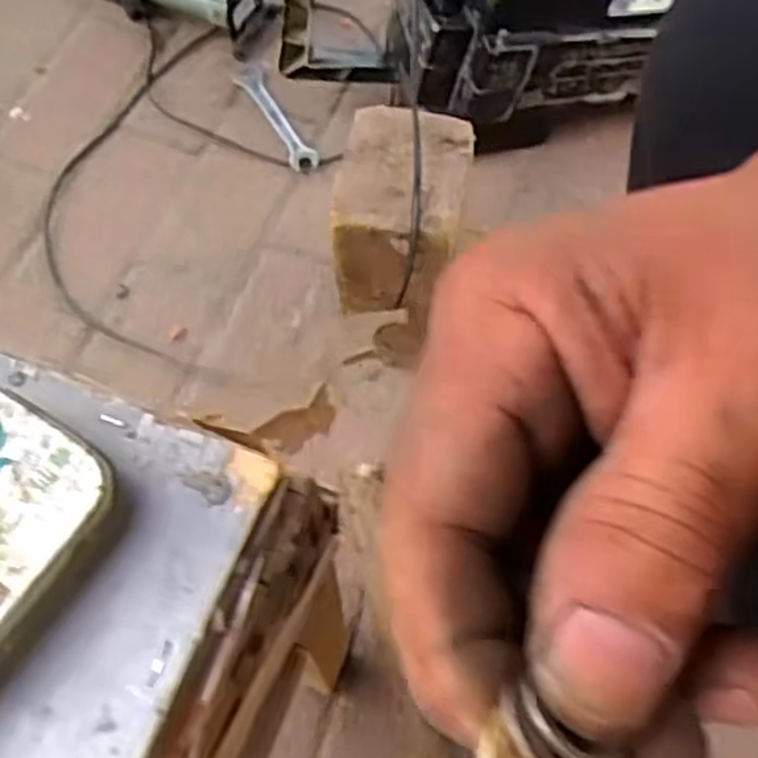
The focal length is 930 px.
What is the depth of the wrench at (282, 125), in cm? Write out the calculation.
Edges: (242, 69), (311, 170)
True span across the view ~ 11.9 cm
Span in pixels = sqrt((311 - 242)**2 + (170 - 69)**2) = 122 px
Distance from the camera = focal length * true span / span in pixels = 930 * 11.9 / 122 = 90.7 cm
